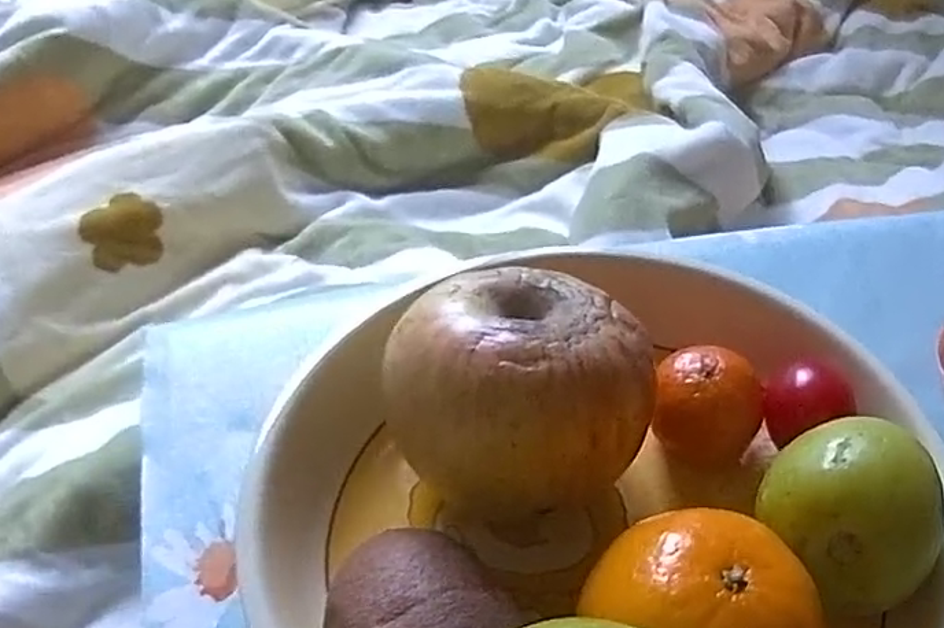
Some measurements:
If objects are stored in an array ordered by image column, with index 0 at the left, which gets index 0: the wrinkled brown apple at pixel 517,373 or the large orange at pixel 700,577?
A. the wrinkled brown apple
B. the large orange
A

Someone faces the lens and wants the kiwi. Starting from the large orange at pixel 700,577, which way should they reach, their right or left?
A. right
B. left
A

Compared with panning left, does panning the camera right carry more or less chance of the bowl at pixel 327,479 blocking the middle of the view?
A. less
B. more
A

